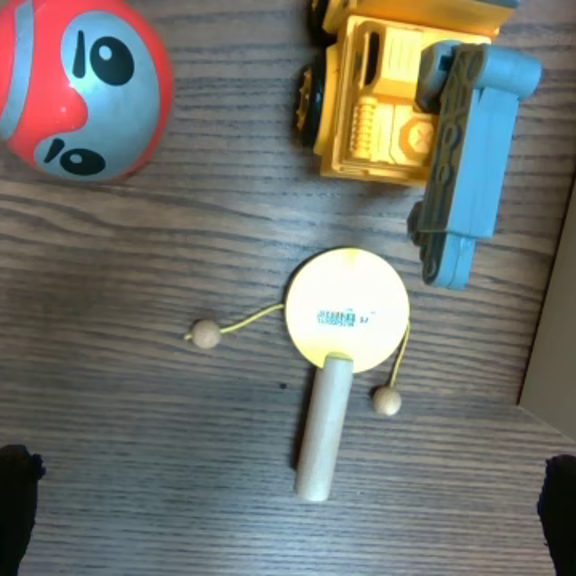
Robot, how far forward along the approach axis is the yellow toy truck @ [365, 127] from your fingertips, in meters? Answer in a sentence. Along the gripper's pointing direction, the yellow toy truck @ [365, 127] lies ahead of the fingertips by 0.088 meters.
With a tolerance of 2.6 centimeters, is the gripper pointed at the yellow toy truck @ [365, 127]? No
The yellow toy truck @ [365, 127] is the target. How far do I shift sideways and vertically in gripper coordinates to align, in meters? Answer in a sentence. The sideways and vertical offset from the gripper's axis to the yellow toy truck @ [365, 127] is 0.022 meters right and 0.048 meters up.
